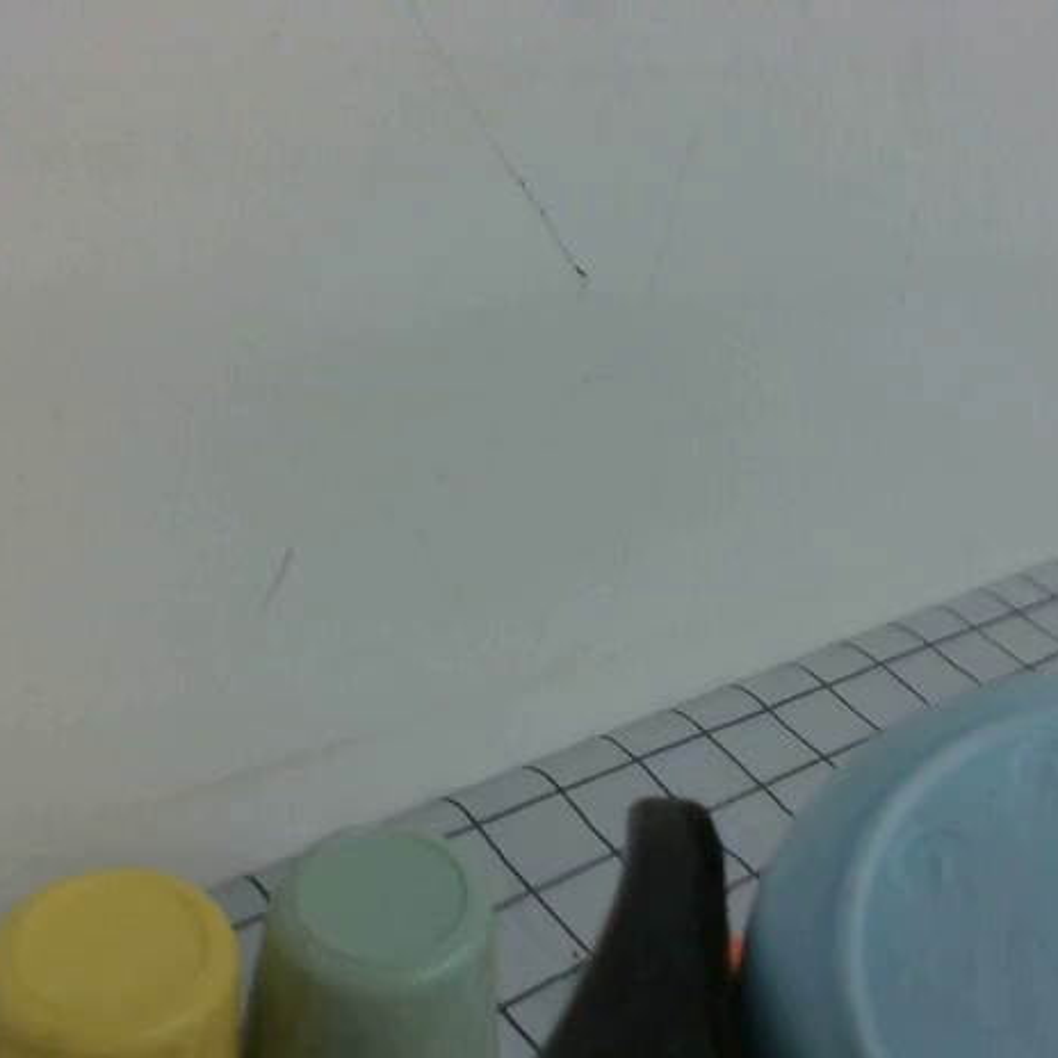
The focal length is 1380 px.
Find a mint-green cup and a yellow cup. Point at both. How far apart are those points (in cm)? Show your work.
Mint-green cup: pixel (372, 997), depth ≈ 35.1 cm
Yellow cup: pixel (106, 993), depth ≈ 33.6 cm
Offset across the image ≈ 6.2 cm
Depth offset = 35.1 - 33.6 = 1.5 cm
Total distance = sqrt(offset across the image^2 + depth offset^2) = sqrt(6.2^2 + 1.5^2) = 6.4 cm
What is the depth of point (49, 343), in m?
0.41
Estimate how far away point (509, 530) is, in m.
0.58
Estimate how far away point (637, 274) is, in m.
0.55
